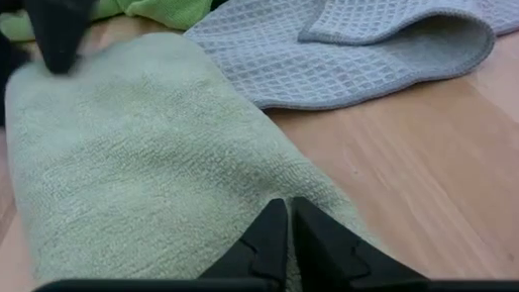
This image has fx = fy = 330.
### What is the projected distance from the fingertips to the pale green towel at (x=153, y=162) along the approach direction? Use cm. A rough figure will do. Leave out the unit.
3

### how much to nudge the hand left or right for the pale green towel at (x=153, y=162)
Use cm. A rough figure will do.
5 left

